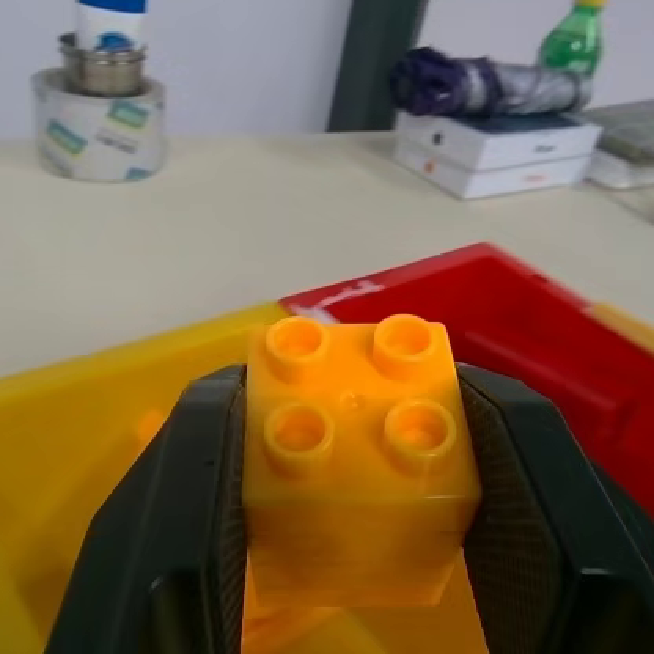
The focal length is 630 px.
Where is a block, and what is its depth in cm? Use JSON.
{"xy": [360, 472], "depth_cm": 7.9}
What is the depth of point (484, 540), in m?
0.076
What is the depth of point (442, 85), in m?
0.494
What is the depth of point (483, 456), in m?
0.078
